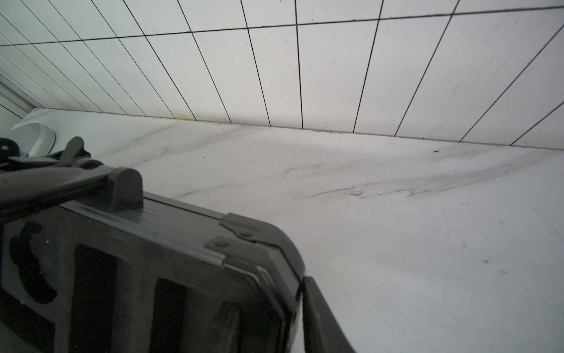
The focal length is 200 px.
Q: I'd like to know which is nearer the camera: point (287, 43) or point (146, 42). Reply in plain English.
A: That would be point (287, 43).
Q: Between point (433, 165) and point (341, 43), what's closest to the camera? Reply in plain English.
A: Point (341, 43), by the look of it.
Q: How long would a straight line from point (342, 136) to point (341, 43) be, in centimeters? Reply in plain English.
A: approx 12.0 centimetres
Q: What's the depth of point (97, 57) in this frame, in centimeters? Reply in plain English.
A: That's 32.4 centimetres.
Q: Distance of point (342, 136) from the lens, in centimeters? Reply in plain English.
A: Around 29.9 centimetres.
